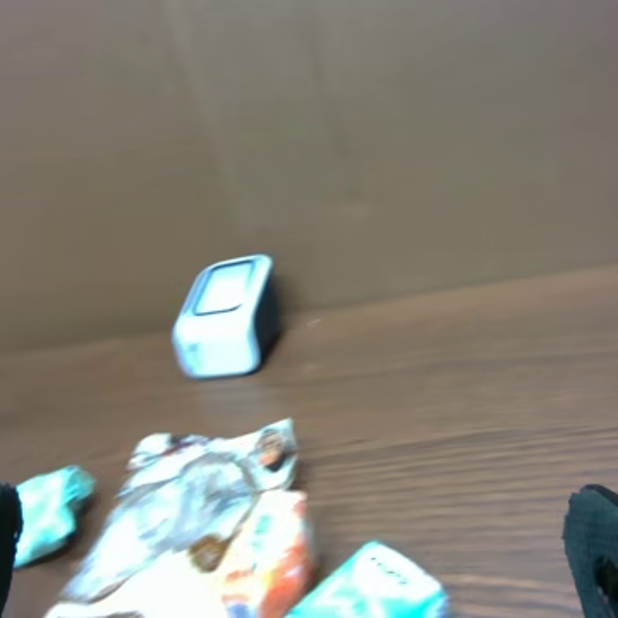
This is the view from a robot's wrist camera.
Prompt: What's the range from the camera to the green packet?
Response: 27.3 centimeters

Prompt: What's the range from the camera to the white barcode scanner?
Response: 57.3 centimeters

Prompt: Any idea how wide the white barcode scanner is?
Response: 11.6 centimeters

